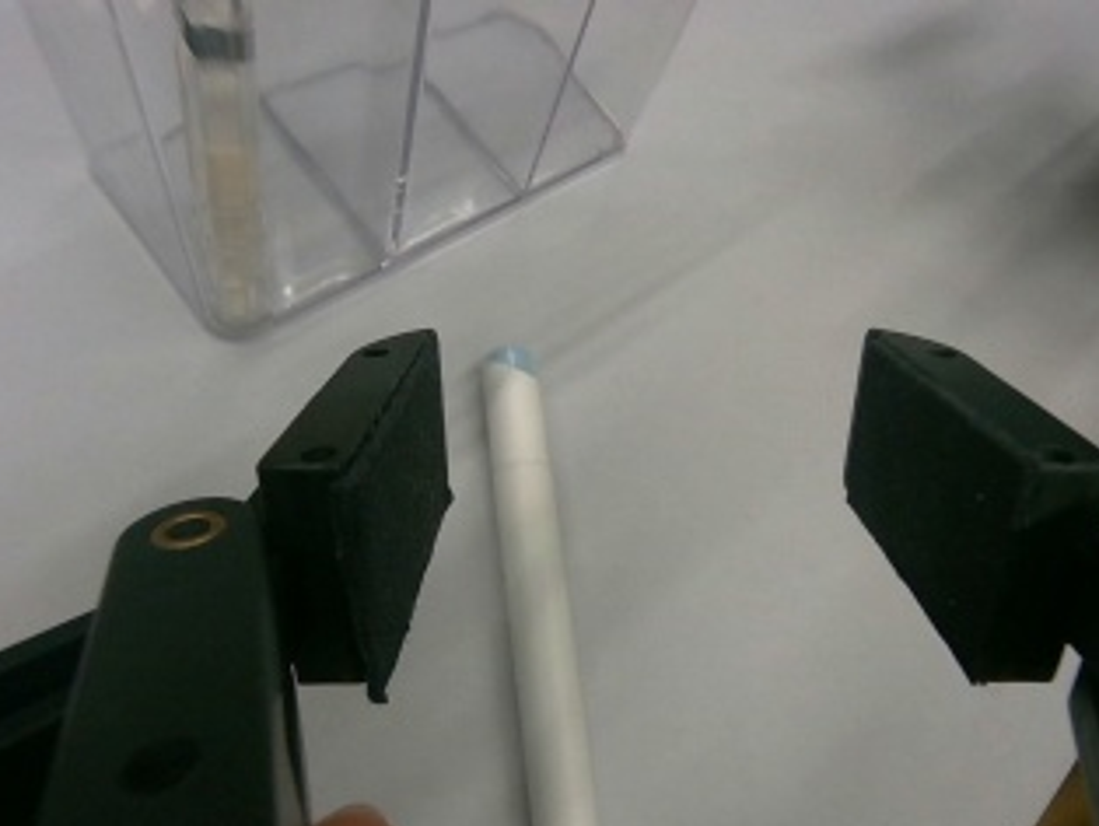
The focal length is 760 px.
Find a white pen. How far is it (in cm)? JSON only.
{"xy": [537, 579], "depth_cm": 15.7}
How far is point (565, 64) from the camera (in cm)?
16.0
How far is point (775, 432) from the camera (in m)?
0.200
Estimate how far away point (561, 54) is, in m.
0.156
